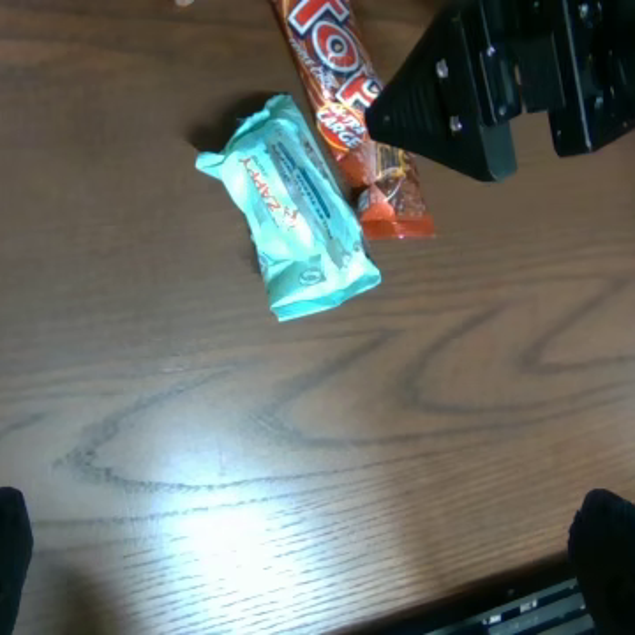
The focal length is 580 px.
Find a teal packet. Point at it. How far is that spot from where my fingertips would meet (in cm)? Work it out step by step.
Where the fingertips would meet: pixel (291, 521), depth ≈ 9.5 cm
Teal packet: pixel (270, 168), depth ≈ 30.2 cm
Ahead = object depth − fingertip depth = 30.2 − 9.5 = 20.7 cm
Right of the fingertips ≈ -1.3 cm
Down from the fingertips ≈ -11.3 cm
Total distance = √(ahead² + right² + down²) = √(20.7² + (-1.3)² + (-11.3)²) = 23.6 cm
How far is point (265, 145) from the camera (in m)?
0.303
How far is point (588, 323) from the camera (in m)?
0.419
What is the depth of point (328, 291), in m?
0.321
